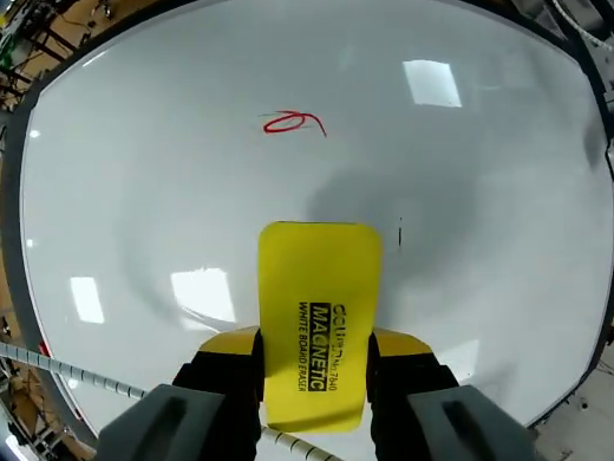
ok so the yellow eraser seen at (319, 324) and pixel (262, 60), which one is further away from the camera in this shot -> Pixel (262, 60)
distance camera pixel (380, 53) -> 14.9 centimeters
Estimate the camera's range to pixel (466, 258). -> 15.9 centimeters
